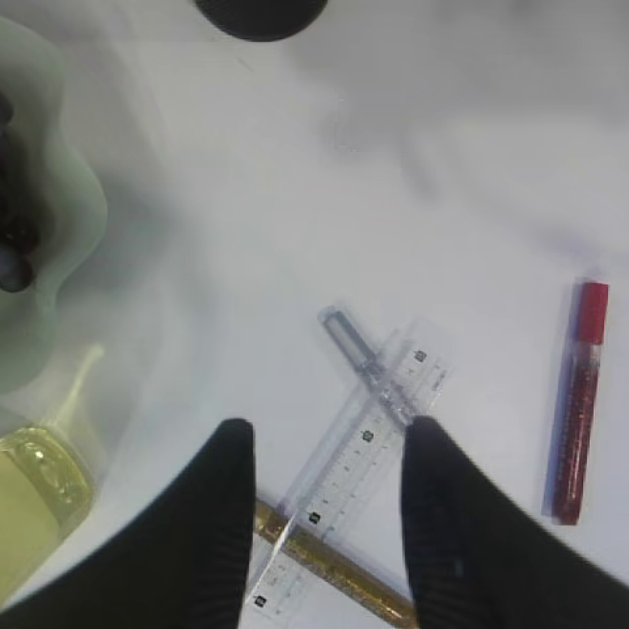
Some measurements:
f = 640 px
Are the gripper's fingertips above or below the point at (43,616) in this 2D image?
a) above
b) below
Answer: a)
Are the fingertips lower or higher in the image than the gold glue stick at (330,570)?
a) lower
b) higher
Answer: b)
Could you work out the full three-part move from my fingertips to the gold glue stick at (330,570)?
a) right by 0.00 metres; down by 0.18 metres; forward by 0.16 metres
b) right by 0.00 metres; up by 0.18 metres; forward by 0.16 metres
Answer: a)
